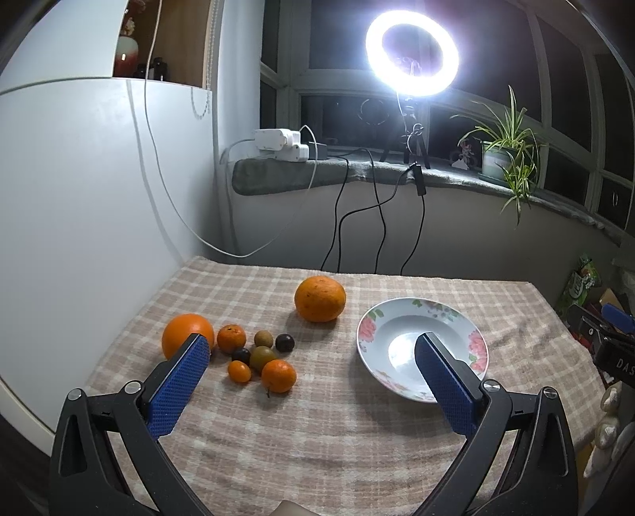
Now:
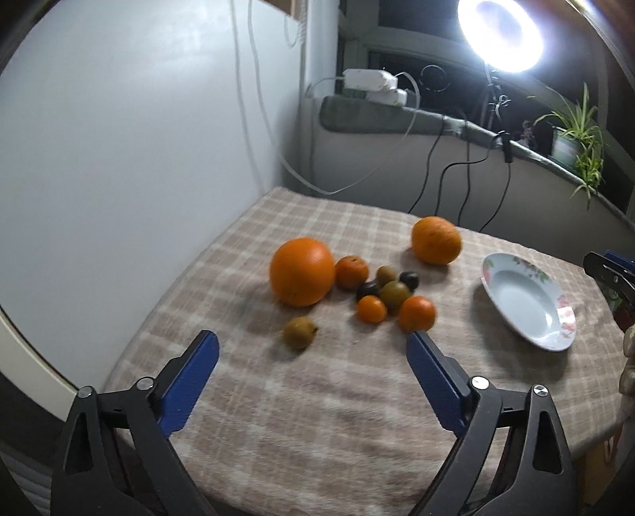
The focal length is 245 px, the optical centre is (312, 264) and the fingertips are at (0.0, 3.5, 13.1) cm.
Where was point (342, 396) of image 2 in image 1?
[207, 439]
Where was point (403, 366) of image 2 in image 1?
[262, 419]
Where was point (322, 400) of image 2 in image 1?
[192, 441]
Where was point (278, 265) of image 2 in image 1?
[166, 338]
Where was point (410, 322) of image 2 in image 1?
[267, 383]
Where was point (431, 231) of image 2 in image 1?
[307, 292]
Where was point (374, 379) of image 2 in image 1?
[233, 429]
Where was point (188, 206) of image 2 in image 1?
[111, 288]
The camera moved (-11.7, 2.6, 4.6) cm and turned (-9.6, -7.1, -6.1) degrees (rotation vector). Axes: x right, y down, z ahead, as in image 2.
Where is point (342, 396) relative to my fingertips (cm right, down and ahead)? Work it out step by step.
In image 1: (207, 439)
Lens distortion: too large to triangulate
Depth by eye ≈ 16.7 cm
Right of the camera ≈ 2.3 cm
Down from the camera ≈ 10.1 cm
Offset = (right, down, depth) − fingertips = (2.3, 10.1, 16.7) − (0.0, 3.5, 13.1) = (2.3, 6.6, 3.6) cm
Between the fingers? no
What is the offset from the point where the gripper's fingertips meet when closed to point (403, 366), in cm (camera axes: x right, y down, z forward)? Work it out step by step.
In image 1: (262, 419)
Lens distortion: too large to triangulate
Depth by eye ≈ 18.8 cm
Right of the camera ≈ 7.8 cm
Down from the camera ≈ 8.8 cm
Offset = (right, down, depth) − fingertips = (7.8, 8.8, 18.8) − (0.0, 3.5, 13.1) = (7.8, 5.3, 5.7) cm
Between the fingers? no
